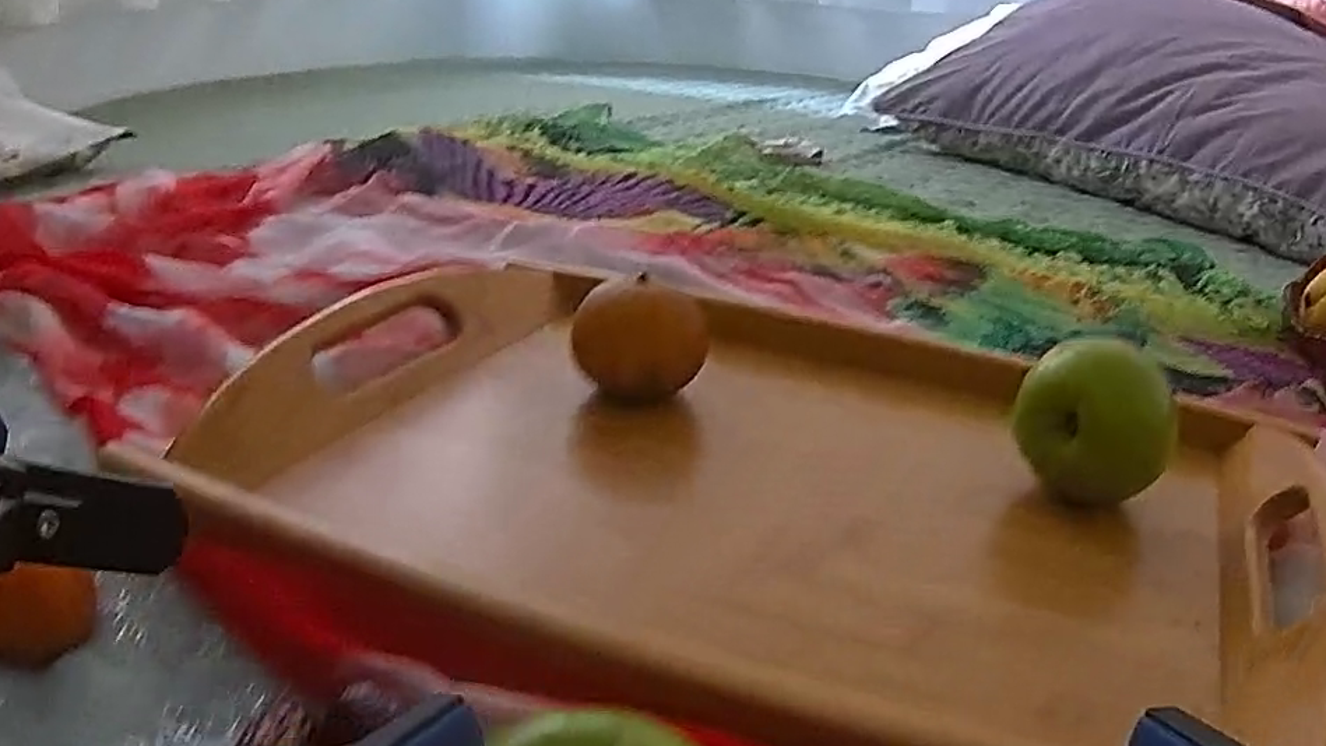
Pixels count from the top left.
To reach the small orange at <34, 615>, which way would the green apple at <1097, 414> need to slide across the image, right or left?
left

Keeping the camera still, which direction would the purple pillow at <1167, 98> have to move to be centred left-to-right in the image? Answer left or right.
left

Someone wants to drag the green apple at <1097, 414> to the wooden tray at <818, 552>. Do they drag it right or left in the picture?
left

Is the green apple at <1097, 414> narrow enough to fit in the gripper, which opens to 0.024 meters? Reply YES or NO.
NO

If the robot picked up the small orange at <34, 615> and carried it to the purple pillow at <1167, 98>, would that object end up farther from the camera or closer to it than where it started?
farther

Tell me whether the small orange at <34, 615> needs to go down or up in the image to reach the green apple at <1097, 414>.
up

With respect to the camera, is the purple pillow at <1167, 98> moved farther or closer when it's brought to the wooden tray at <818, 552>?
closer

